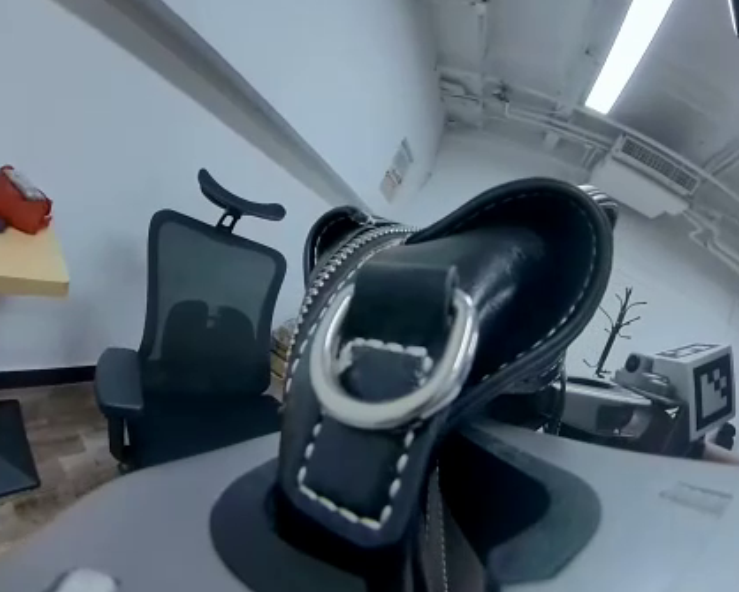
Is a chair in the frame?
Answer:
Yes
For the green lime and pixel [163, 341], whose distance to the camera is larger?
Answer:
I can't tell, because I don't see any green lime.
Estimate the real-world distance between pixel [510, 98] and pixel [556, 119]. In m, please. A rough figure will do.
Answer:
Around 0.5 metres, point to point.
